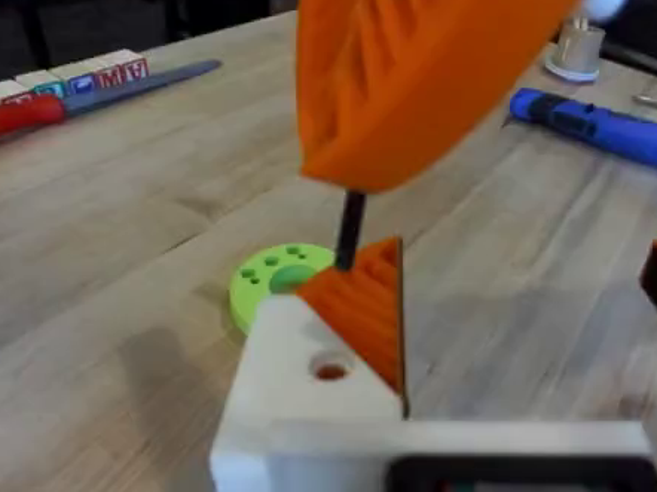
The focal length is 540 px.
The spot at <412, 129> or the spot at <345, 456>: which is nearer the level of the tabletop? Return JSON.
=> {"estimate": "spot at <345, 456>"}
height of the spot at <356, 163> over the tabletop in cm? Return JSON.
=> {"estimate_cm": 23.0}
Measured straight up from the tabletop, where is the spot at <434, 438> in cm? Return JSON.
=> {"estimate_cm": 19.5}
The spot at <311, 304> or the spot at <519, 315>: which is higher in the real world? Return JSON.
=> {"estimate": "spot at <311, 304>"}
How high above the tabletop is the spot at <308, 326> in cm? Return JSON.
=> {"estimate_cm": 17.9}
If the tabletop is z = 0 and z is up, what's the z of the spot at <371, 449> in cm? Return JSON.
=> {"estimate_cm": 19.1}
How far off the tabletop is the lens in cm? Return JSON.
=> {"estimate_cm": 28.3}
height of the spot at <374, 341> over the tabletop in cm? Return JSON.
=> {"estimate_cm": 18.2}
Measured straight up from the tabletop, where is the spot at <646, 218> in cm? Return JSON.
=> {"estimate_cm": 0.0}
